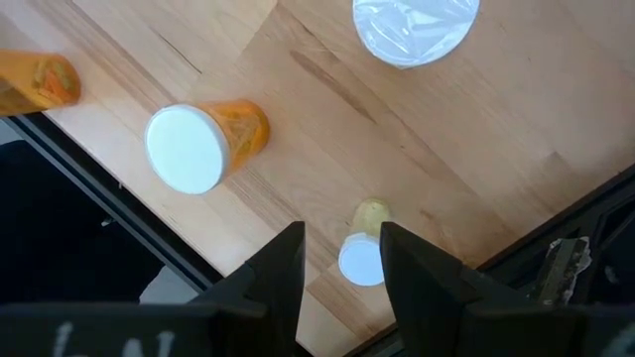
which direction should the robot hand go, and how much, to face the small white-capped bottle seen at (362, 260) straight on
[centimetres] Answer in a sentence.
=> The end effector points straight at the small white-capped bottle seen at (362, 260) after shifting 1.2 centimeters to the right and 3.6 centimeters down.
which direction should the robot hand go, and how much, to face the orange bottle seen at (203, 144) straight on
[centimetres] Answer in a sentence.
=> The end effector points straight at the orange bottle seen at (203, 144) after shifting 6.3 centimeters to the left and 1.9 centimeters up.
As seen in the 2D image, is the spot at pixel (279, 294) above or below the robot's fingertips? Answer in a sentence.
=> In the 2D image, the spot at pixel (279, 294) is below the robot's fingertips.
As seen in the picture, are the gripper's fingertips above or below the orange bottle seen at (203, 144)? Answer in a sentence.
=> The gripper's fingertips appear below the orange bottle seen at (203, 144) in the picture.
